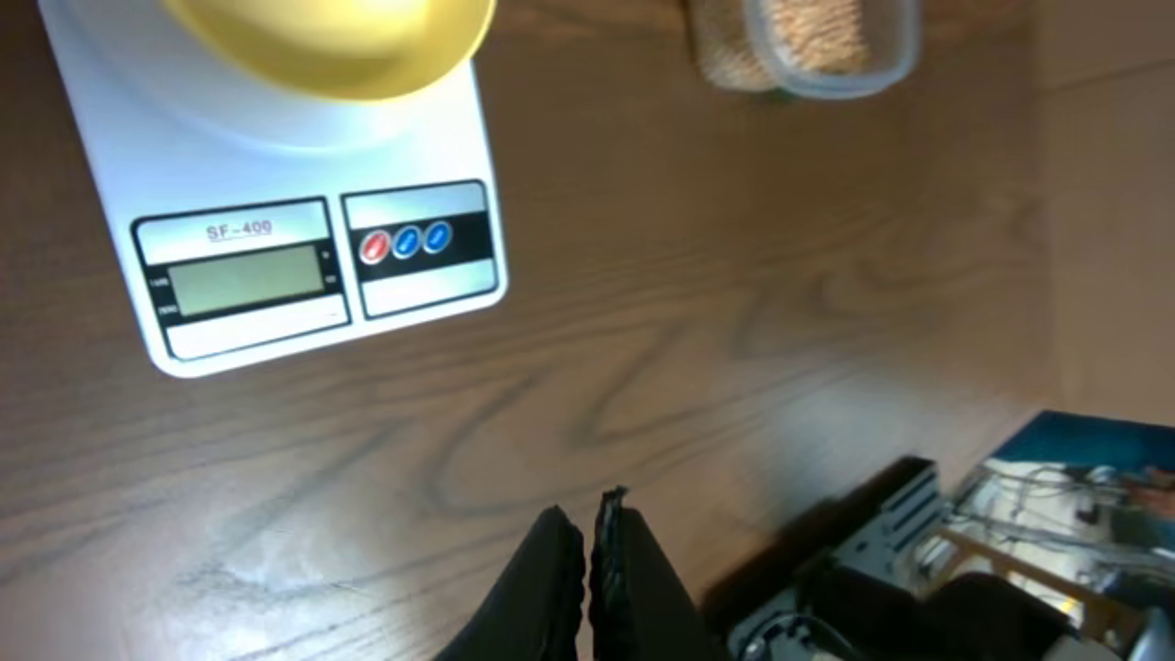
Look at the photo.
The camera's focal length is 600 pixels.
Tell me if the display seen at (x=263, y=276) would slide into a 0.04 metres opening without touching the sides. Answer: Yes
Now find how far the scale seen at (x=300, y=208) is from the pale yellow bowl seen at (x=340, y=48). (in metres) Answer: 0.064 metres
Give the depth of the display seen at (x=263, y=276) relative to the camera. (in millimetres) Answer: 238 millimetres
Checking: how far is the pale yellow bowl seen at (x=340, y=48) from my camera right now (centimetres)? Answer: 22.9 centimetres
